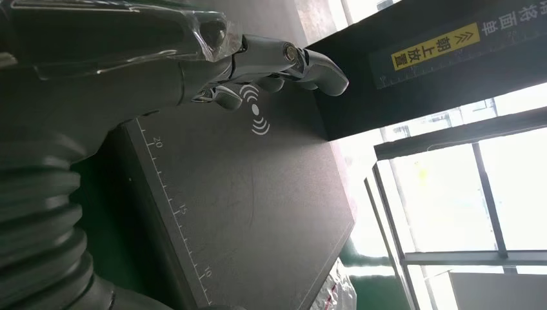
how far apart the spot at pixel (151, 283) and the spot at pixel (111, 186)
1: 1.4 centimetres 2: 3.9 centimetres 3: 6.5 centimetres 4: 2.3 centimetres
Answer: 3
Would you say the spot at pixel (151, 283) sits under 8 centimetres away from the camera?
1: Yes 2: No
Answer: 2
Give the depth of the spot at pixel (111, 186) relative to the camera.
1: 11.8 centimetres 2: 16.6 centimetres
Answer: 2
